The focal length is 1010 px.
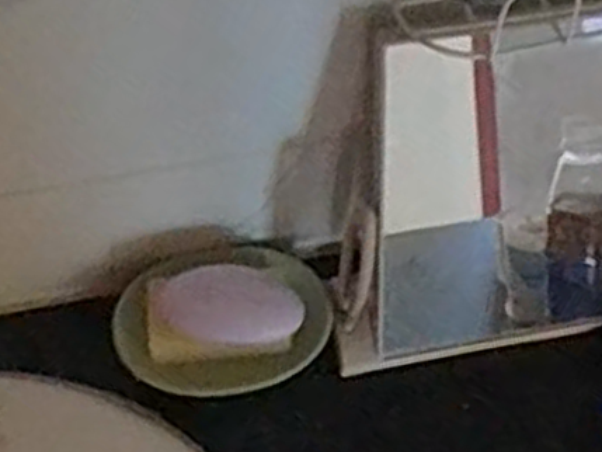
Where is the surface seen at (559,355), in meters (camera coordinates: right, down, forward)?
(0.184, 0.093, 0.720)

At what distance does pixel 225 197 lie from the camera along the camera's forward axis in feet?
2.25

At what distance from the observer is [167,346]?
676 millimetres

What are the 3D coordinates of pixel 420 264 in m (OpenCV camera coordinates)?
(0.119, 0.039, 1.010)

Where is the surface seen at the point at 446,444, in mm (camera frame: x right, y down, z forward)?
(102, 153, 704)

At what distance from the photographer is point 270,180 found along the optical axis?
67.7cm

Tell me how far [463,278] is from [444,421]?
0.947ft

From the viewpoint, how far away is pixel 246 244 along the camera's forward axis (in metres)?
0.73

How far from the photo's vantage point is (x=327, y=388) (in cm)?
71.4

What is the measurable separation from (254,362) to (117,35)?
0.26 m

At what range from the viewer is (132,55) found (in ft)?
1.81

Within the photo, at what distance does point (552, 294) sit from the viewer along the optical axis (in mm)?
765

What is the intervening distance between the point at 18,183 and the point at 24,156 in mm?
26

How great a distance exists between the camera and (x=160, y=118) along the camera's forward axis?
60.5 centimetres

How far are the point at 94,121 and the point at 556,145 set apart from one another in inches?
13.22

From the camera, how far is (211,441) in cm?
69.4

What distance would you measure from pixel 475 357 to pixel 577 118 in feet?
0.61

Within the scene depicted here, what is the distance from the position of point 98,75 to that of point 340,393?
0.29 meters
